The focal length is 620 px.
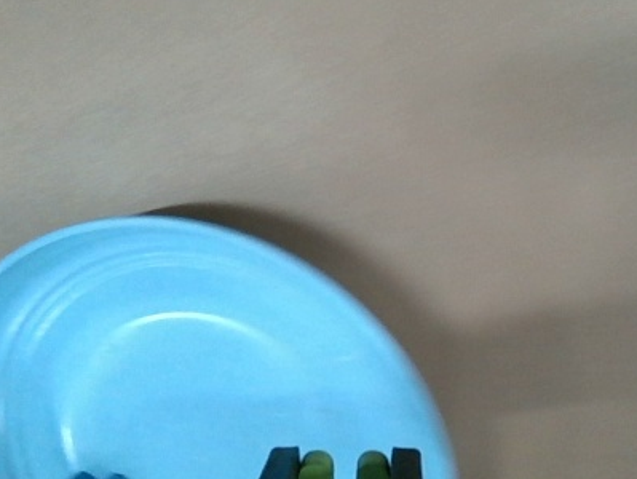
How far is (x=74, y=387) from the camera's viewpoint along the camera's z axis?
250 mm

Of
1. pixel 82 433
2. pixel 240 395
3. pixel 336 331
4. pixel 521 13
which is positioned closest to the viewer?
pixel 521 13

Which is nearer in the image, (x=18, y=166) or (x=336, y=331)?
(x=336, y=331)

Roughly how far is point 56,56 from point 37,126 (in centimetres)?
2.6

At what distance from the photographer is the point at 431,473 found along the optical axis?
19.9 cm

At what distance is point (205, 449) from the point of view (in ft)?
0.789

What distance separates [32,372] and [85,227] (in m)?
0.079

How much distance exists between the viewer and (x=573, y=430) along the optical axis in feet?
0.683

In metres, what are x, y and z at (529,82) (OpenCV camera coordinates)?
(0.066, -0.050, 0.192)

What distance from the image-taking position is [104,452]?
0.253 metres

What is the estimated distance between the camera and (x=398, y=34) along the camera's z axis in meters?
0.199

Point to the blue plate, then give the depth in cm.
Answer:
[40, 348], 24.6 cm

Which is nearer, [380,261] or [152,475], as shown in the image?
[380,261]

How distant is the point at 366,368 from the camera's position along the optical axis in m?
0.210

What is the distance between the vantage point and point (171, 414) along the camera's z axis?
9.50 inches

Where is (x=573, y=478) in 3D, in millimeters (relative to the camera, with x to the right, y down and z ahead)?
(92, 87, 211)

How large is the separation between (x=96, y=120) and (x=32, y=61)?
30mm
